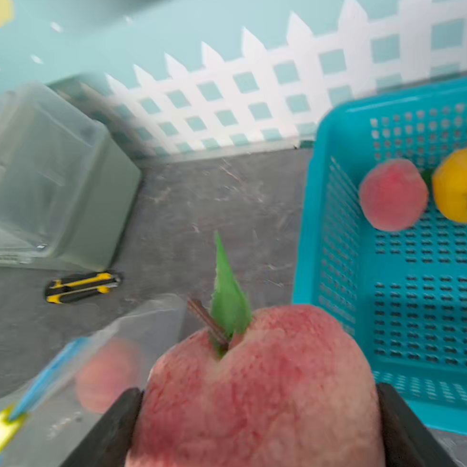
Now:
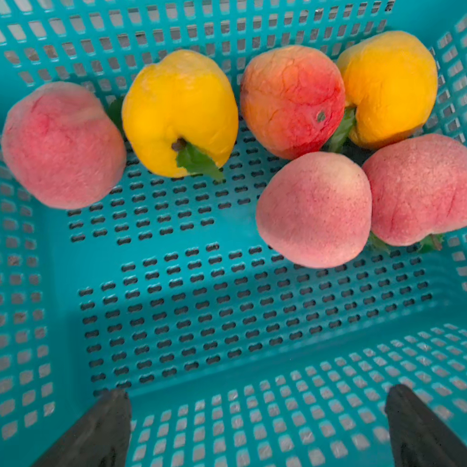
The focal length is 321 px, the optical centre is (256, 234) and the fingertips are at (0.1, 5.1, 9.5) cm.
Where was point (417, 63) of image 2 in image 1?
out of view
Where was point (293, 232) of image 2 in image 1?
out of view
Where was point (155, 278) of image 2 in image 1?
[430, 290]
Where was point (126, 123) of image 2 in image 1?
[437, 183]
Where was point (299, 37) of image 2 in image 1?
out of view
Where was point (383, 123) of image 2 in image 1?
out of view
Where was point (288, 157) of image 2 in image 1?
out of view
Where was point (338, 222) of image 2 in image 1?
out of view
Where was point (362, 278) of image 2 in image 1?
out of view
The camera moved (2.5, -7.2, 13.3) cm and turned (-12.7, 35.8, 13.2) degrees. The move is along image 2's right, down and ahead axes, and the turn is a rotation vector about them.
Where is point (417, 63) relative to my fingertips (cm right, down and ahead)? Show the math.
Match in image 1: out of view, so can't triangulate
Estimated depth ≈ 21.1 cm
Right of the camera ≈ 10.6 cm
Down from the camera ≈ -10.5 cm
Offset = (right, down, depth) − fingertips = (10.6, -10.5, 21.1) − (0.1, 5.1, 9.5) = (10.5, -15.6, 11.6) cm
Between the fingers? no
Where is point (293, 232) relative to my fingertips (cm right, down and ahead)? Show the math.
Match in image 1: out of view, so can't triangulate
Estimated depth ≈ 19.4 cm
Right of the camera = (x − centre x) × depth / focal length = (293 − 256) × 19.4 / 321 = 2.2 cm
Down from the camera = (y − centre y) × depth / focal length = (232 − 234) × 19.4 / 321 = -0.1 cm
Offset = (right, down, depth) − fingertips = (2.2, -0.1, 19.4) − (0.1, 5.1, 9.5) = (2.1, -5.2, 9.9) cm
Between the fingers? no
